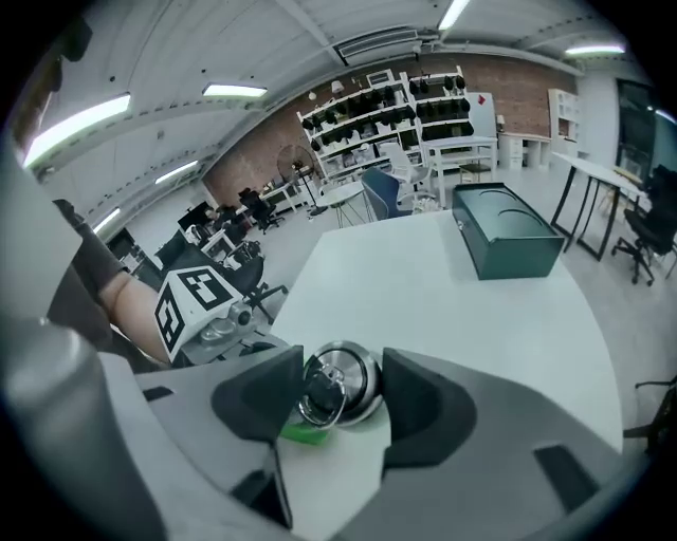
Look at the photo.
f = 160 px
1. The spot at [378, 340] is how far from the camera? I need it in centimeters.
22.6 centimeters
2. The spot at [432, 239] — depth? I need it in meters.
0.335 meters
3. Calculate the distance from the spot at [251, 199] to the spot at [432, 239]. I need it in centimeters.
437.5 centimeters
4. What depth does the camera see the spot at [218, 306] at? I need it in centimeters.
14.3 centimeters
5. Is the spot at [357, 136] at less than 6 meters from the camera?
yep
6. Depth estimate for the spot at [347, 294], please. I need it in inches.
12.4 inches
